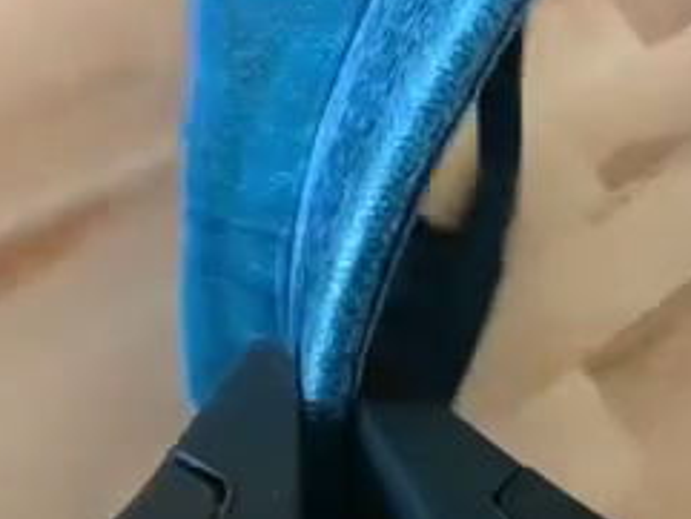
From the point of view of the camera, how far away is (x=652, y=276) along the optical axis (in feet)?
1.218

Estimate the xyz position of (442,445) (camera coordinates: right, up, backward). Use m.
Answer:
(0.008, -0.016, -0.080)

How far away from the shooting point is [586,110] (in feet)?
1.264

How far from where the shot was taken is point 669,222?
0.383m

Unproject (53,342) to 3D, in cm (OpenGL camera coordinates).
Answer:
(-8.9, -2.5, -27.5)

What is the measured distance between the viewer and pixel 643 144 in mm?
391

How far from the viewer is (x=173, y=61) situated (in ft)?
1.055

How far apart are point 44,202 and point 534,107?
196mm

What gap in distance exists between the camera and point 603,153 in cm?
38.1

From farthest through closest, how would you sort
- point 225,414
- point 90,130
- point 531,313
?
1. point 531,313
2. point 90,130
3. point 225,414

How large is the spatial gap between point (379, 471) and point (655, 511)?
11.39 inches

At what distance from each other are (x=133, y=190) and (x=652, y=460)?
0.207m

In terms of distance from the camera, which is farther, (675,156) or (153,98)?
(675,156)

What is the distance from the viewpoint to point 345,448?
0.294 feet

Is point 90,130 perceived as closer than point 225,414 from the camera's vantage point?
No

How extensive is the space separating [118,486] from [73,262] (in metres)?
0.070

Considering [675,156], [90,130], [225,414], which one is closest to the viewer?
[225,414]

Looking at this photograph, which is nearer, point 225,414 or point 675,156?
point 225,414

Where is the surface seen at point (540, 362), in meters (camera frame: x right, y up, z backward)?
(0.068, -0.036, -0.340)

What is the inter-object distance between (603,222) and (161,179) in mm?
174

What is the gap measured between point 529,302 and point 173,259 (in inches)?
5.19

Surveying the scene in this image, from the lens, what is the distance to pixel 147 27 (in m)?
0.320

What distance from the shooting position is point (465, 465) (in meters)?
0.076
